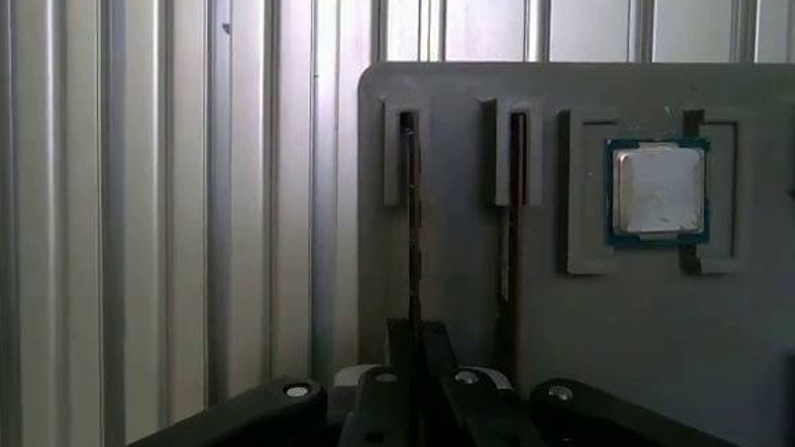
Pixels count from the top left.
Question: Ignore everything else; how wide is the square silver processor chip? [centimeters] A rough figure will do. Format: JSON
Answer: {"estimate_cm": 3}

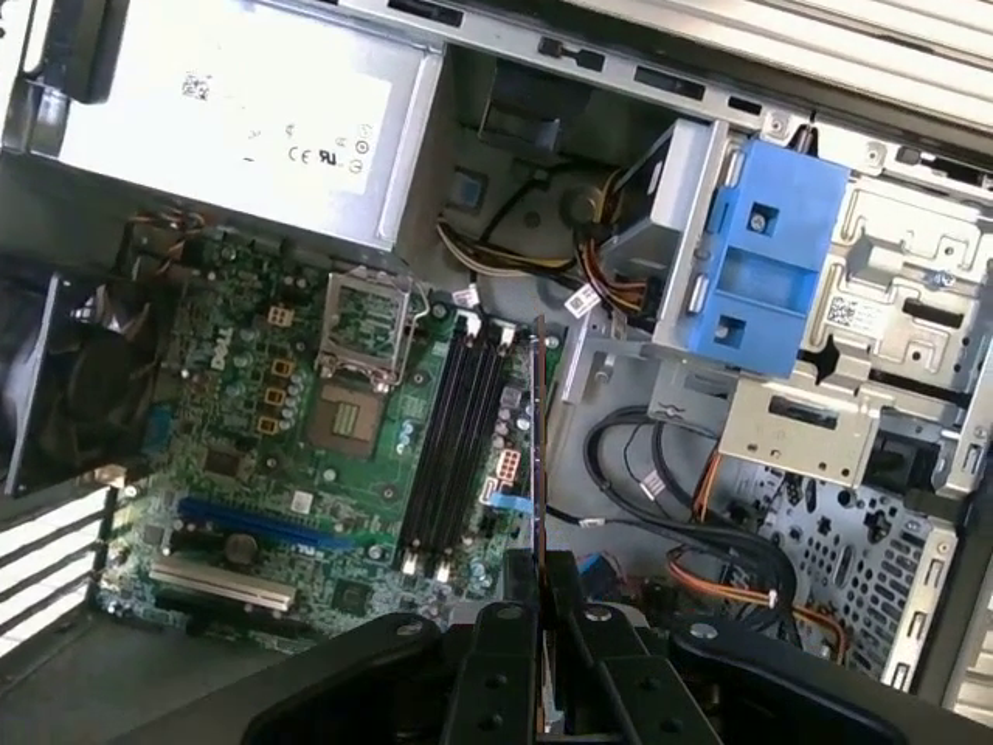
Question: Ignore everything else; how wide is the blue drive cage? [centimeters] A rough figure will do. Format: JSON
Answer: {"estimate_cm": 4}

